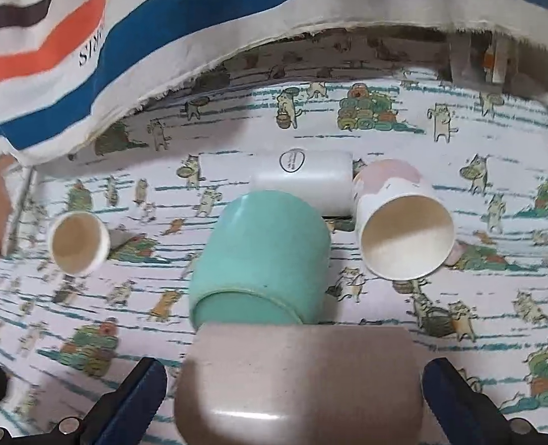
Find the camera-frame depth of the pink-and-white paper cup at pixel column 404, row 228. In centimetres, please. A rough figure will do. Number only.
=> 27
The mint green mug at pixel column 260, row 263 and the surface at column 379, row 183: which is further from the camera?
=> surface at column 379, row 183
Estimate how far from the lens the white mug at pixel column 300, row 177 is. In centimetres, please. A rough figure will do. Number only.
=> 32
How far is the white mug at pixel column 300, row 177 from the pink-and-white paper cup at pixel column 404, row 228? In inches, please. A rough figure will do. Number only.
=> 5
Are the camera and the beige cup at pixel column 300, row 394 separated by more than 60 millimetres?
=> Yes.
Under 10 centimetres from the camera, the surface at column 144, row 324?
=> No.
